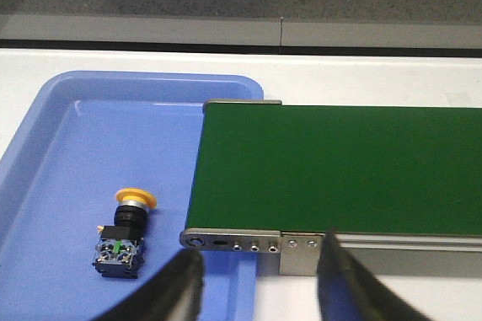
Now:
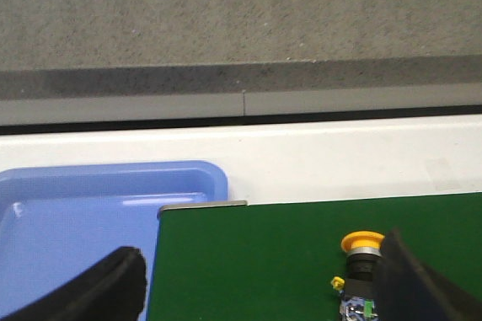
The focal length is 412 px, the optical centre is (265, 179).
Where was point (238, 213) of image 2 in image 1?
[273, 109]
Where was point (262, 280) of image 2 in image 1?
[292, 159]
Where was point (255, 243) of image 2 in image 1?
[288, 132]
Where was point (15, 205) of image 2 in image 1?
[76, 102]
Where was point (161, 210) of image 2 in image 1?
[207, 103]
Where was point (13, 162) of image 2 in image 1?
[73, 70]
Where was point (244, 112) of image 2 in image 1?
[281, 42]
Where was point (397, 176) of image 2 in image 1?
[418, 104]
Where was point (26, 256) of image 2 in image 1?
[86, 143]
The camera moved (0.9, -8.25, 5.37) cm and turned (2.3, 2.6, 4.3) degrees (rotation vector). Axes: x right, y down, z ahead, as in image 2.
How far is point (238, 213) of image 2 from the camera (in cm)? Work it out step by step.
In image 1: (273, 109)
Lens distortion: small
Corrected for the turn = (273, 109) rotated by (-2.3, -2.6, -4.3) degrees = (250, 126)
Shift in y = 126 - 213 = -87 px
Pixels from centre = 126 - 179 = -53 px
Depth = (focal length * move down - pixels from centre * move ahead) / shift = (412 * (-8.25) - (-53) * 5.37) / (-87) = (-3399 - (-284.61)) / (-87) = -3114.39 / (-87) = 35.8 cm
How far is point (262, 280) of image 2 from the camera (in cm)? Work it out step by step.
In image 1: (292, 159)
Lens distortion: small
Corrected for the turn = (292, 159) rotated by (-2.3, -2.6, -4.3) degrees = (272, 174)
Shift in y = 174 - 280 = -106 px
Pixels from centre = 174 - 179 = -5 px
Depth = (focal length * move down - pixels from centre * move ahead) / shift = (412 * (-8.25) - (-5) * 5.37) / (-106) = (-3399 - (-26.85)) / (-106) = -3372.15 / (-106) = 31.8 cm
